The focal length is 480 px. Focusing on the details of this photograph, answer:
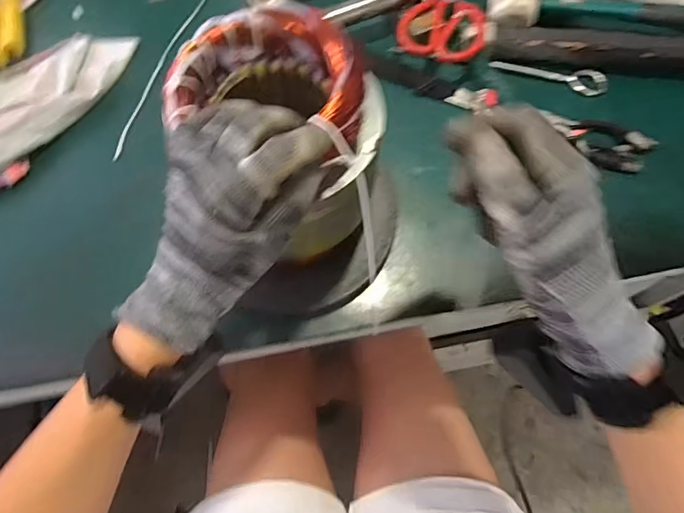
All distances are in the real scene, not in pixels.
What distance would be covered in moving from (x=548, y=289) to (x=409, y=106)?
31.0 cm

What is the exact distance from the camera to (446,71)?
1.662 feet

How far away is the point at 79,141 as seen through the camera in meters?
0.471

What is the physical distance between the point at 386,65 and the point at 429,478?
1.425ft

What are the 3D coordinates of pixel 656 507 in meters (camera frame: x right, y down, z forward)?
(0.182, 0.144, 0.311)

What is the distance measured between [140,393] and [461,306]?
0.859ft

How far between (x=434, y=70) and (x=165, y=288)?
0.382 metres

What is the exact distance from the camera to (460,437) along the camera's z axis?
0.548 m

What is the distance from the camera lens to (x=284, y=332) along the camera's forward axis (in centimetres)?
40.7

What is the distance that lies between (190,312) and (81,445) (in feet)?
0.287

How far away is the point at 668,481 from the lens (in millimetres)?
295

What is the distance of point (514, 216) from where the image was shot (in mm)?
252

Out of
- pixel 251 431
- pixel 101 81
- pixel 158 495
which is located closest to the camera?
pixel 101 81

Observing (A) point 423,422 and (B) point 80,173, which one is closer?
(B) point 80,173

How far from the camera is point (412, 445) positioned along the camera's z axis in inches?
22.20

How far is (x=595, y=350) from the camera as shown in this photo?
0.269 meters

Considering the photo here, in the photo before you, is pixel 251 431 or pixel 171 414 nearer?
pixel 251 431

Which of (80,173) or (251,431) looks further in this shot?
(251,431)

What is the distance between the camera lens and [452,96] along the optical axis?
19.78 inches

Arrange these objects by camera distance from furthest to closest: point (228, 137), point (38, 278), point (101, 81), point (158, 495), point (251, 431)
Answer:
point (158, 495), point (251, 431), point (101, 81), point (38, 278), point (228, 137)

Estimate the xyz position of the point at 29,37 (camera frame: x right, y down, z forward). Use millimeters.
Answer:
(-366, -256, 512)

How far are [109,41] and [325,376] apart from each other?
0.691 meters

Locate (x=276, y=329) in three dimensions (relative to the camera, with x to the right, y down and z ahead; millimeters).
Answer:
(-56, 60, 405)
